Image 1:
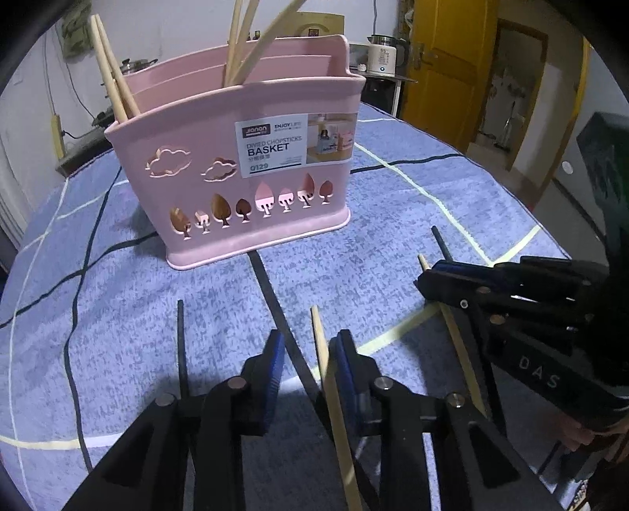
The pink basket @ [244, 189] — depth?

Looks like 5.2 inches.

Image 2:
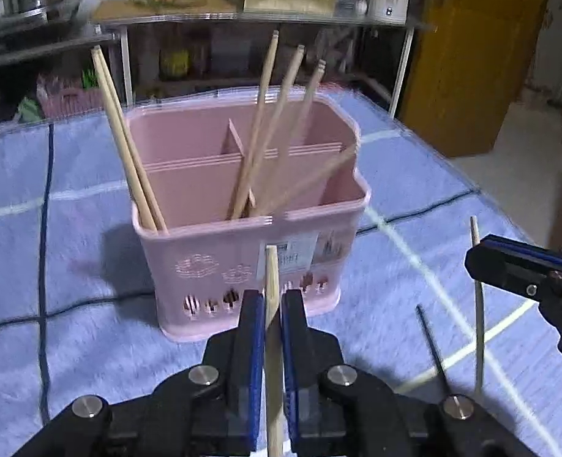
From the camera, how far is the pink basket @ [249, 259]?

About 9.2 inches.

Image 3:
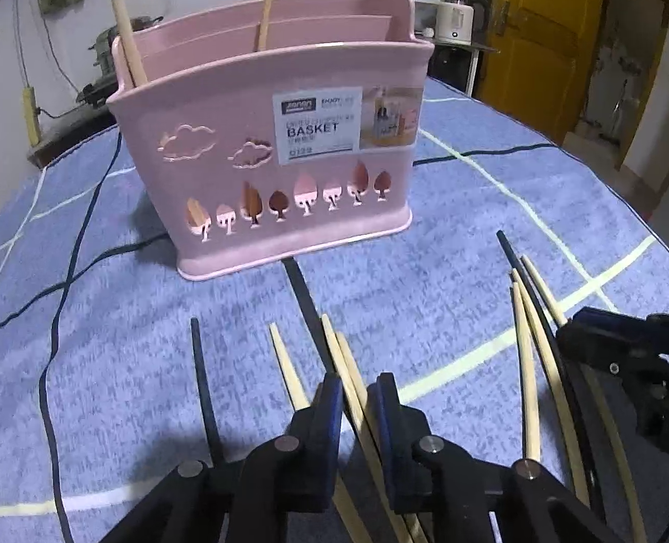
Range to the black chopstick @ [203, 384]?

4.9 inches, roughly.

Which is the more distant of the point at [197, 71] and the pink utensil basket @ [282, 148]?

The pink utensil basket @ [282, 148] is the more distant one.

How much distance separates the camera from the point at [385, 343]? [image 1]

The depth is 5.0 inches.

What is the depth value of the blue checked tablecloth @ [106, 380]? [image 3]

The depth is 4.9 inches.

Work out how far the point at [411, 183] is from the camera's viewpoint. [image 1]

The depth is 8.6 inches.

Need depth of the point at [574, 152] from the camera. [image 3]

Its depth is about 77.0 inches.

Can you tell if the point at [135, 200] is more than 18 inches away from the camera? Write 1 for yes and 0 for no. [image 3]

0

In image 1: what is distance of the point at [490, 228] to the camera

It's 7.4 inches away.

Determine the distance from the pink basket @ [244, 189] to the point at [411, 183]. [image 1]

6.7 inches or so.

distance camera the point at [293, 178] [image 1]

5.4 inches.

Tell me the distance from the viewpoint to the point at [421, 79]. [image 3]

I'd estimate 4.9 inches.

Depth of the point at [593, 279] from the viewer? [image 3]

Roughly 6.1 inches from the viewpoint.

